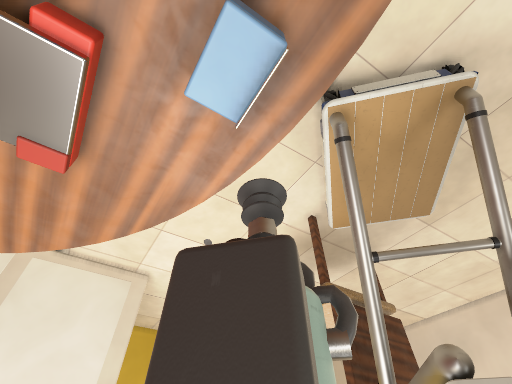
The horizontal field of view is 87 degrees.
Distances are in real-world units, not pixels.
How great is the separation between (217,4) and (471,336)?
3102 mm

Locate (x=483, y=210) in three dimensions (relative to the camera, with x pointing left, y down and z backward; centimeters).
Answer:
(-130.2, 10.6, -154.4)

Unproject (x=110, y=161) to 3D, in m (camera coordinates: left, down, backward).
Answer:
(0.193, -0.041, -0.359)

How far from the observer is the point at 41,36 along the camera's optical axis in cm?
22.5

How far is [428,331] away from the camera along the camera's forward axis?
2.583 metres

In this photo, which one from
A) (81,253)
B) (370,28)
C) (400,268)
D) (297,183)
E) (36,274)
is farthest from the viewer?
(400,268)

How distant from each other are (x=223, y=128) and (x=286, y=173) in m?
1.035

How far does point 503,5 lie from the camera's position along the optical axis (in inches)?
33.90

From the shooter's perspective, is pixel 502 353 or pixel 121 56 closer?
pixel 121 56

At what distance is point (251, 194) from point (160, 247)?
1.802 metres

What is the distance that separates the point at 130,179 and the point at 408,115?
971mm

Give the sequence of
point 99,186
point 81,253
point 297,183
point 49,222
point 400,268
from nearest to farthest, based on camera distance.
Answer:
point 99,186 → point 49,222 → point 297,183 → point 81,253 → point 400,268

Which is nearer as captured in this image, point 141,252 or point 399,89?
point 399,89

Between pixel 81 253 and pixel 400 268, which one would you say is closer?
pixel 81 253

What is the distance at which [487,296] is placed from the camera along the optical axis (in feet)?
7.554

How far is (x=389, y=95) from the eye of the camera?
0.919 meters

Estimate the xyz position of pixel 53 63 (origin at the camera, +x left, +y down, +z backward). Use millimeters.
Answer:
(179, -113, -238)

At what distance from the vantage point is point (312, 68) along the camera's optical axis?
277 mm

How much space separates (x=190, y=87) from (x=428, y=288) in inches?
102.40

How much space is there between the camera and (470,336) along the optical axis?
7.535 ft

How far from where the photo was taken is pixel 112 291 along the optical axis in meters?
1.815

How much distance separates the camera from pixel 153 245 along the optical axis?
5.778ft

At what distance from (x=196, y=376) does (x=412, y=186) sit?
1.370 metres
